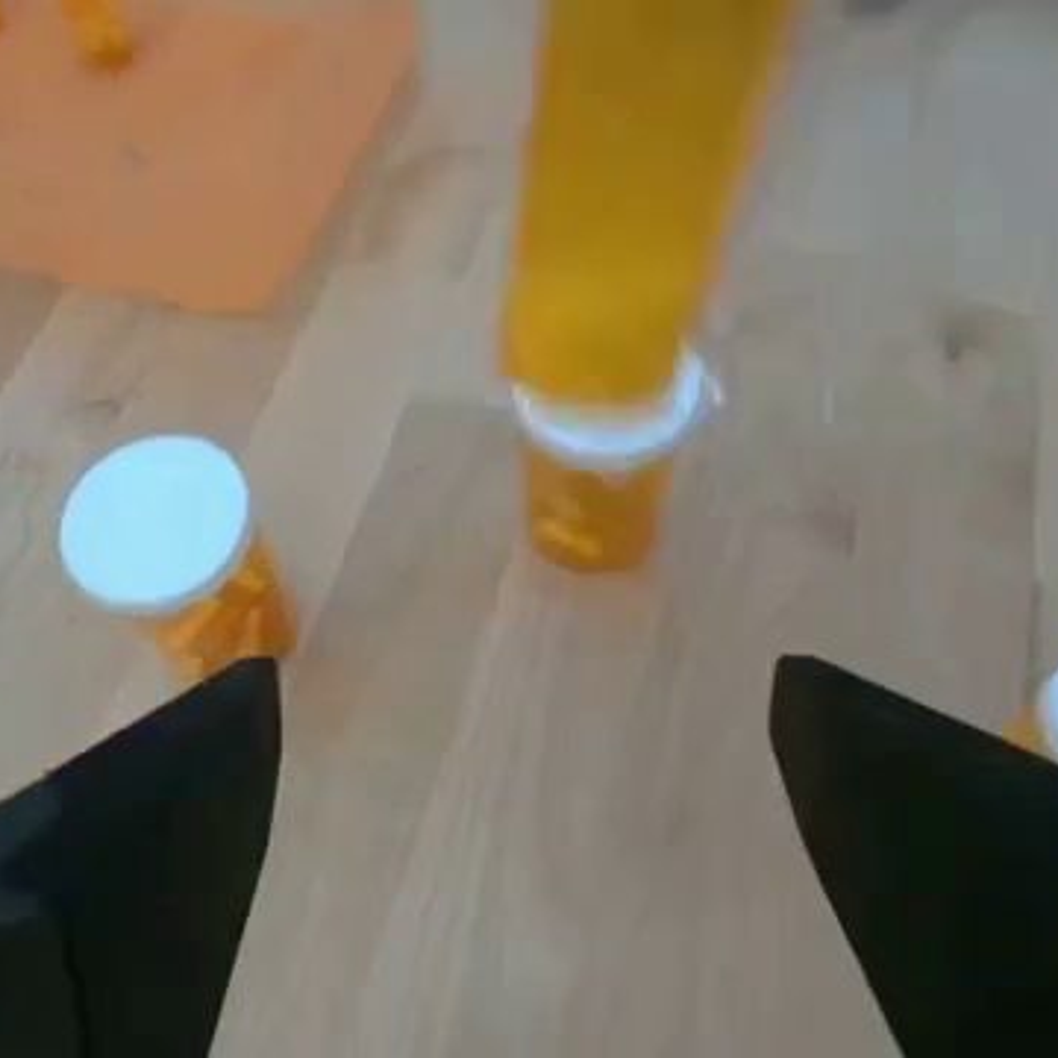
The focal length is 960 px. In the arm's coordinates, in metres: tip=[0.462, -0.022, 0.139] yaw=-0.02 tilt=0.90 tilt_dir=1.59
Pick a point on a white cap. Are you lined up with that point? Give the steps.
White cap: at (154, 524)
Spot straight below the gripper: (524, 924)
Offset right in the picture ~ -0.082 m
Offset up in the picture ~ 0.075 m
Picture right, in the arm's axes = (cos(yaw), sin(yaw)) = (cos(-0.02), sin(-0.02)) = (1.000, -0.020)
Picture up, in the arm's axes = (-sin(yaw), cos(yaw)) = (0.020, 1.000)
Move = offset right * picture right + offset up * picture up = -0.082 * (1.000, -0.020) + 0.075 * (0.020, 1.000) = (-0.081, 0.077) m
Target = tip + move = (0.462, -0.022) + (-0.081, 0.077) = (0.381, 0.055) m
Distance to move = sqrt((-0.081)**2 + 0.077**2) = 0.112 m
Lined up (within 0.02 m)? 0.112 >= 0.02, so no
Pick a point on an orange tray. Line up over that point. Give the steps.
Orange tray: at (139, 177)
Spot straight below the gripper: (524, 924)
Offset right in the picture ~ -0.106 m
Offset up in the picture ~ 0.200 m
Picture right, in the arm's axes = (cos(yaw), sin(yaw)) = (cos(-0.02), sin(-0.02)) = (1.000, -0.020)
Picture up, in the arm's axes = (-sin(yaw), cos(yaw)) = (0.020, 1.000)
Move = offset right * picture right + offset up * picture up = -0.106 * (1.000, -0.020) + 0.200 * (0.020, 1.000) = (-0.102, 0.202) m
Target = tip + move = (0.462, -0.022) + (-0.102, 0.202) = (0.360, 0.180) m
Distance to move = sqrt((-0.102)**2 + 0.202**2) = 0.226 m
Lined up already (within 0.02 m)? 0.226 >= 0.02, so no
